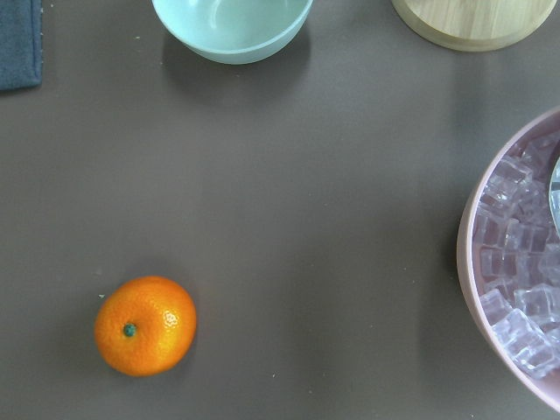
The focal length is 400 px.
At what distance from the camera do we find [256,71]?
0.366m

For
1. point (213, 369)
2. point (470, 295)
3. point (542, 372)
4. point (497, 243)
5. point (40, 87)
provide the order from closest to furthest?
1. point (470, 295)
2. point (542, 372)
3. point (497, 243)
4. point (213, 369)
5. point (40, 87)

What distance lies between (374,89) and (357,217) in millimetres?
114

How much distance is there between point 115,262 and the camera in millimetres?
352

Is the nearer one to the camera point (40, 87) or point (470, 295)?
point (470, 295)

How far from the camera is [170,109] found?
368 millimetres

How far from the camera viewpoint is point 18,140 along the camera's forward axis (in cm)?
37.7

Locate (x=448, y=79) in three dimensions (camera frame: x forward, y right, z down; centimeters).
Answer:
(35.0, 14.5, -11.2)

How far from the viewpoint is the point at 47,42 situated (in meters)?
0.389

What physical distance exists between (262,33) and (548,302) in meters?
0.310

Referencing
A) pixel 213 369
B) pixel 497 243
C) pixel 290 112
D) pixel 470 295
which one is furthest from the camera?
pixel 290 112

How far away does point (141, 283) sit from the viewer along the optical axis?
0.304 meters

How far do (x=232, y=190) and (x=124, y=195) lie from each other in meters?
0.097

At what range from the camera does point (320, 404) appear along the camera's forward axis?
0.320m

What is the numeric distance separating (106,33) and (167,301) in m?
0.264

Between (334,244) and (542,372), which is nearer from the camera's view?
(542,372)

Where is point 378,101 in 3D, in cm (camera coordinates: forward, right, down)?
(35.2, 8.5, -9.3)

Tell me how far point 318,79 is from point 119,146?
190mm

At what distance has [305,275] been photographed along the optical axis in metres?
0.336

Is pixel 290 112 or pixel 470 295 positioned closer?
pixel 470 295

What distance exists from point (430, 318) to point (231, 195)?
0.630 ft

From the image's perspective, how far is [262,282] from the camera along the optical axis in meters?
0.338

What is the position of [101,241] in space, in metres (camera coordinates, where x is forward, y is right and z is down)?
(0.356, -0.157, 0.028)
